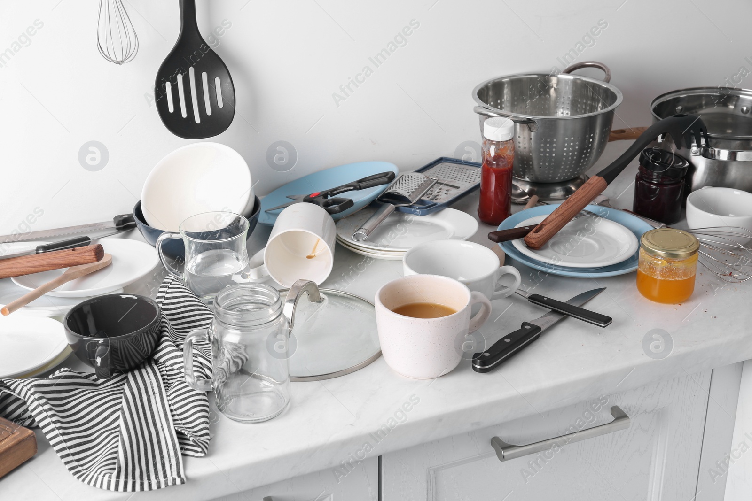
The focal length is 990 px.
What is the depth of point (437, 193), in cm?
137.8
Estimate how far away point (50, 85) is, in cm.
126.2
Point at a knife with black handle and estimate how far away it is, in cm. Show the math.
Location: (525, 335)
Edge pixels: (473, 368), (605, 287)
Size in pixels = sqrt((605 - 473)^2 + (368 - 287)^2) = 155 px
Real size ≈ 17.0 cm
Depth = focal length * real size / size in pixels = 990 * 17.0 / 155 = 108.6 cm
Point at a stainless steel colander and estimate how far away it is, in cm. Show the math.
Location: (552, 119)
Edge pixels: (476, 107), (610, 128)
Size in pixels = sqrt((610 - 476)^2 + (128 - 107)^2) = 136 px
Real size ≈ 19.0 cm
Depth = focal length * real size / size in pixels = 990 * 19.0 / 136 = 138.3 cm
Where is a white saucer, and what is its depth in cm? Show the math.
Location: (106, 277)
Edge pixels: (17, 285), (156, 255)
Size in pixels = sqrt((156 - 17)^2 + (285 - 255)^2) = 142 px
Real size ≈ 17.4 cm
Depth = focal length * real size / size in pixels = 990 * 17.4 / 142 = 121.3 cm
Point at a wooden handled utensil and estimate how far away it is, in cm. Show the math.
Location: (603, 178)
Edge pixels: (525, 241), (698, 116)
Size in pixels = sqrt((698 - 525)^2 + (241 - 116)^2) = 213 px
Real size ≈ 27.6 cm
Depth = focal length * real size / size in pixels = 990 * 27.6 / 213 = 128.3 cm
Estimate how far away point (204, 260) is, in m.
1.18
